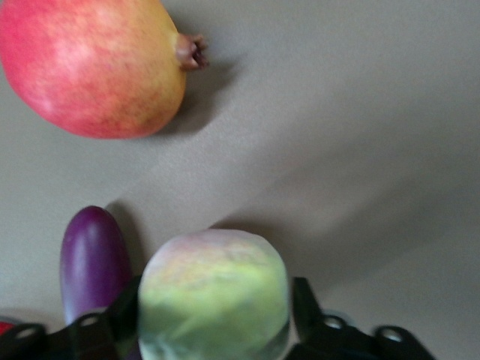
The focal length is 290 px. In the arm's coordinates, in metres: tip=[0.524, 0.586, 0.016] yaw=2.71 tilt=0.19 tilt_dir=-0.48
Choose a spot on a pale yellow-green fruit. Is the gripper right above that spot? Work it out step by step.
Pale yellow-green fruit: at (214, 289)
Spot straight below the gripper: (222, 286)
Error right in the image ≈ 0.008 m (measured parallel to the ground, though from here the point appears left of the landing spot)
Error up in the image ≈ 0.023 m
Image right, in the arm's axes = (cos(yaw), sin(yaw)) = (cos(2.71), sin(2.71)) = (-0.908, 0.418)
Image up, in the arm's axes = (-sin(yaw), cos(yaw)) = (-0.418, -0.908)
Move = error right × image right + error up × image up = 0.008 × (-0.908, 0.418) + 0.023 × (-0.418, -0.908) = (-0.017, -0.018) m
Goal = tip + move = (0.524, 0.586) + (-0.017, -0.018) = (0.507, 0.568) m
Distance to move = √((-0.017)² + (-0.018)²) = 0.025 m
Lined up (within 0.02 m)? 0.025 ≥ 0.02, so no
